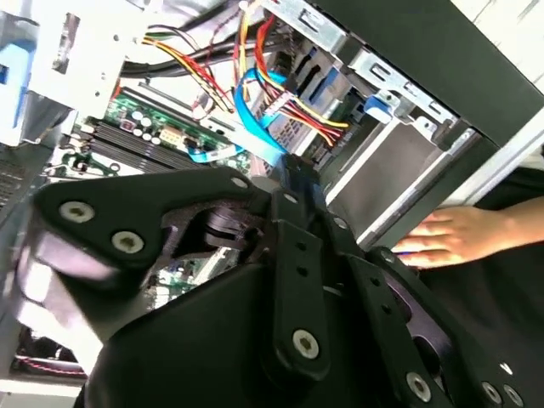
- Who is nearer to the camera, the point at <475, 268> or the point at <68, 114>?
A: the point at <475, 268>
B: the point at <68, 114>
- B
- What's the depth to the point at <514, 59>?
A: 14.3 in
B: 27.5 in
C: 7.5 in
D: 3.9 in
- A
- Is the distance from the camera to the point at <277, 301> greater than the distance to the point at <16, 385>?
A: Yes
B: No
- B
